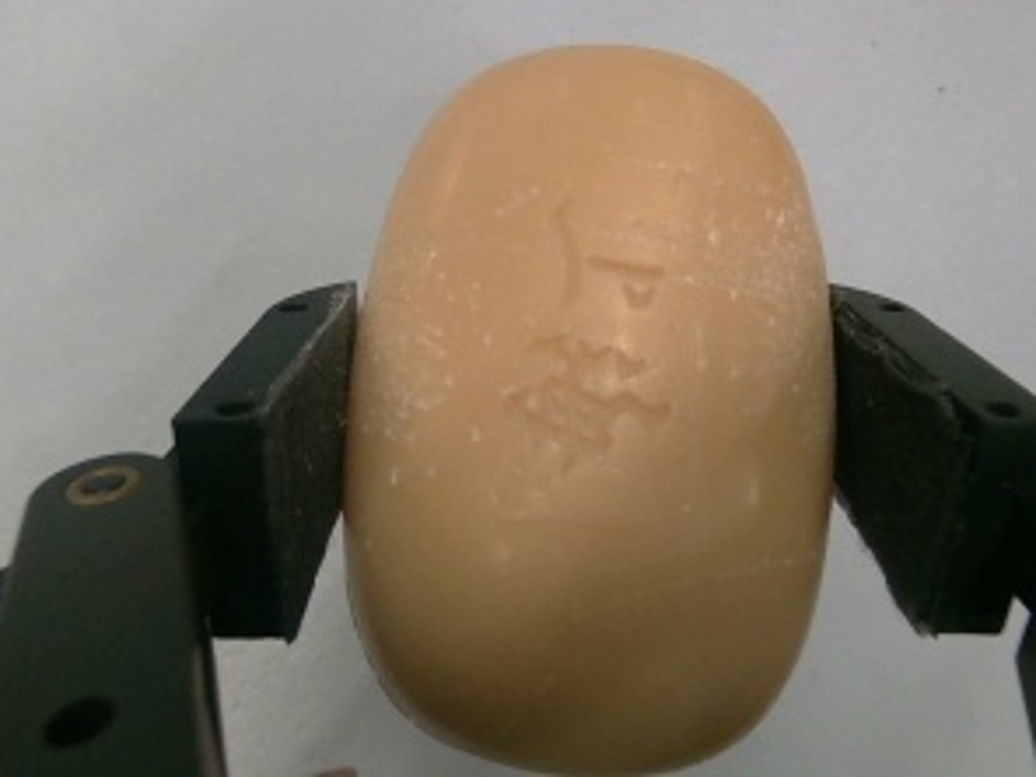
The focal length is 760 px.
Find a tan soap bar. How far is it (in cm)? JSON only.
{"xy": [589, 470], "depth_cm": 7.3}
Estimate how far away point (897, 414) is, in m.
0.082
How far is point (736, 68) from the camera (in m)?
0.181
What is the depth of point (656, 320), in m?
0.077
